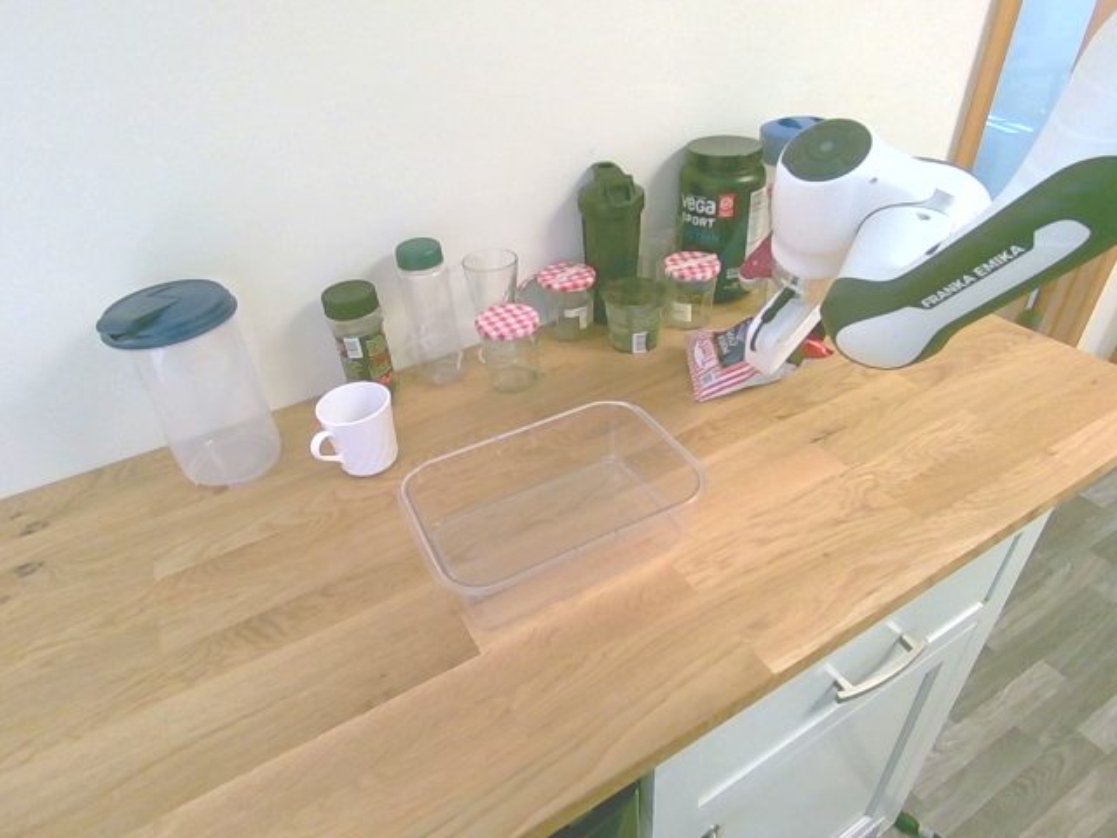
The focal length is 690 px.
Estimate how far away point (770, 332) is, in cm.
69.9
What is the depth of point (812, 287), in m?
0.664
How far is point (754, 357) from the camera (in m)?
0.732
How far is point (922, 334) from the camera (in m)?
0.519
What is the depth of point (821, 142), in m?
0.560
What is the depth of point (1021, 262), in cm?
43.3
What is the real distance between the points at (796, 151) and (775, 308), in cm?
16.5
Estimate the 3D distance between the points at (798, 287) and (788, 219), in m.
0.095
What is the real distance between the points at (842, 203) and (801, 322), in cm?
18.7
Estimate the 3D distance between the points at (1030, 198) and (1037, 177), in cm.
1.2
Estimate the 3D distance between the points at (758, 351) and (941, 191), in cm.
22.8
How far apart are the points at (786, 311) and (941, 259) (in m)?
0.238
